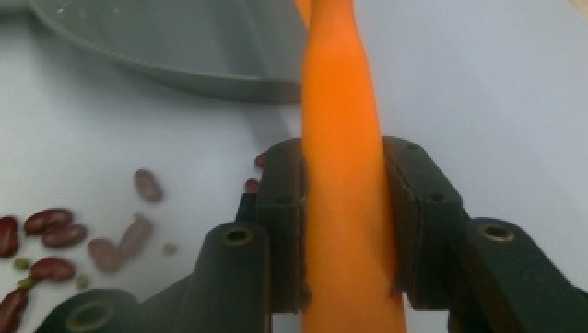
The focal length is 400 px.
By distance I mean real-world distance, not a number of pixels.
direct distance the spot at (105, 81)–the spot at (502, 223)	19 cm.
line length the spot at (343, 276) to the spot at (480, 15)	25 cm.
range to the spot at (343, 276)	8 cm.
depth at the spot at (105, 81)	20 cm.
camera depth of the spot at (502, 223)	7 cm.
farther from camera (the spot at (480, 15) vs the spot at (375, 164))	The spot at (480, 15).
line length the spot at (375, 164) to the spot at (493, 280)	4 cm.
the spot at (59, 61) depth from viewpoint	20 cm.
